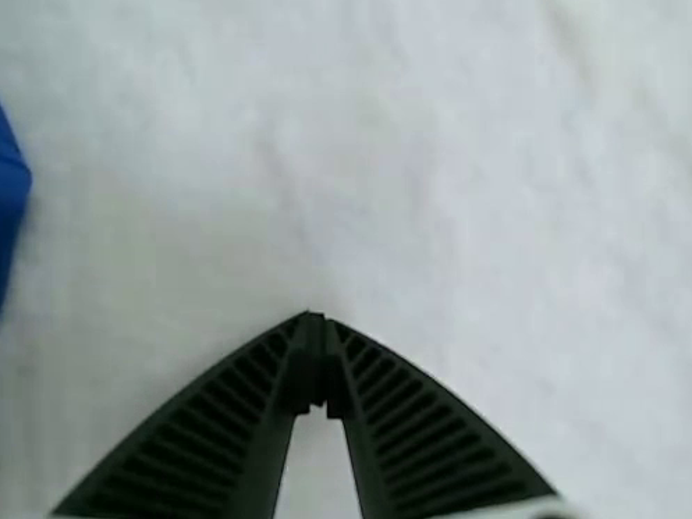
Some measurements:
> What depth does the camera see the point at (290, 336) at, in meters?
About 0.119 meters from the camera.
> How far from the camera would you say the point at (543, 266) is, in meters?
I'd estimate 0.120 meters.
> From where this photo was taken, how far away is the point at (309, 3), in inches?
Somewhere near 4.4 inches.
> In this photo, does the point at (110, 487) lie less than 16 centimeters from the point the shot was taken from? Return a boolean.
True
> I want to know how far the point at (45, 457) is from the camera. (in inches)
Roughly 5.2 inches from the viewpoint.
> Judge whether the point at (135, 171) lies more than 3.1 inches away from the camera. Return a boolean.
True
